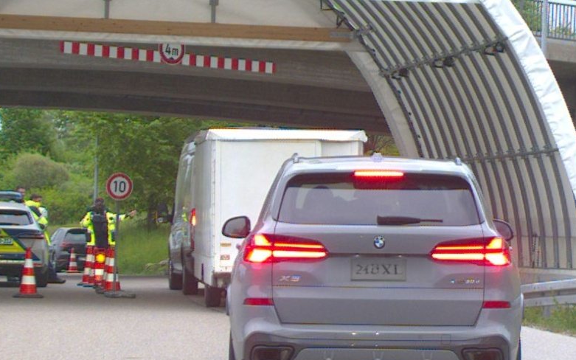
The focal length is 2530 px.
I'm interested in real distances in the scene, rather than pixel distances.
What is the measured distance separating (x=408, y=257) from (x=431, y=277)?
196 millimetres

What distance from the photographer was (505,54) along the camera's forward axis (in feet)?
128

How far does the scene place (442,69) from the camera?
43130 millimetres

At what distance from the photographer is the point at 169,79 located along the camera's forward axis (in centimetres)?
6460

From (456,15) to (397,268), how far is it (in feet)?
80.3

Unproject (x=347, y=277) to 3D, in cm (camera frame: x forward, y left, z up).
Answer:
(1599, -38, -61)

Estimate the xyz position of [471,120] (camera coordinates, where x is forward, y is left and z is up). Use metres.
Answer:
(43.09, -3.13, 1.01)

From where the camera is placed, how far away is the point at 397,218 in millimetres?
16090

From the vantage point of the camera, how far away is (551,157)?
128ft

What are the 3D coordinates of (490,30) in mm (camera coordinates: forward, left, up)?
(38819, -3100, 2279)

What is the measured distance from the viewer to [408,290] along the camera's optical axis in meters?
15.9

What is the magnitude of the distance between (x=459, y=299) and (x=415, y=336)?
0.36m

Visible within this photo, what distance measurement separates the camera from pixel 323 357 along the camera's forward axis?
15.9 m

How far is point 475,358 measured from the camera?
1589 centimetres

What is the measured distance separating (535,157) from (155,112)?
32.3 metres

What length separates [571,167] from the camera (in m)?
38.0
